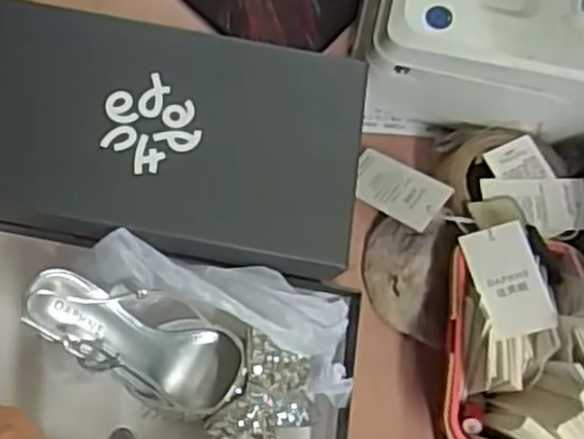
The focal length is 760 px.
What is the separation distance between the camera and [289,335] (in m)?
0.540

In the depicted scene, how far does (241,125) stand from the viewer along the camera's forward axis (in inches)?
21.92

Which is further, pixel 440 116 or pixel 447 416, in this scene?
pixel 440 116

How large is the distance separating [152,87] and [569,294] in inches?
13.08

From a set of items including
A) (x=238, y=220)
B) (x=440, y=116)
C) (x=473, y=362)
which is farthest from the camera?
(x=440, y=116)

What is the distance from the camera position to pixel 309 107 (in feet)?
1.865

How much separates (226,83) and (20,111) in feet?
0.493

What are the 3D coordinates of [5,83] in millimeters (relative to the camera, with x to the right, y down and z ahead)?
(-201, -97, 512)

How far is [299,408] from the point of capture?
1.887ft

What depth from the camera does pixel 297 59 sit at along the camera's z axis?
580 mm

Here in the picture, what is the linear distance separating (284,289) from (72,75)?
214 millimetres

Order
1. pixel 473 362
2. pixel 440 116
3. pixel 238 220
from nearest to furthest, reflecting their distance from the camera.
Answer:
pixel 238 220
pixel 473 362
pixel 440 116

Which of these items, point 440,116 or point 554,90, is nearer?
point 554,90

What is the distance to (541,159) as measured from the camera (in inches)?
26.25

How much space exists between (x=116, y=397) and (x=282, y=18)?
36.3 cm

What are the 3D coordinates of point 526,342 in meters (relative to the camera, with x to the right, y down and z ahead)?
(0.158, 0.087, 0.589)

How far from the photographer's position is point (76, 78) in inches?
20.88

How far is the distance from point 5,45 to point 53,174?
0.342 ft

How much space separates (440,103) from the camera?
0.657 metres

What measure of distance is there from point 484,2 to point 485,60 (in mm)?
42

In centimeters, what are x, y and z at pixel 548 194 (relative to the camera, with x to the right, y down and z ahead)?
(18.8, -1.8, 65.1)

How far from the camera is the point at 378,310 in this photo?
2.095ft
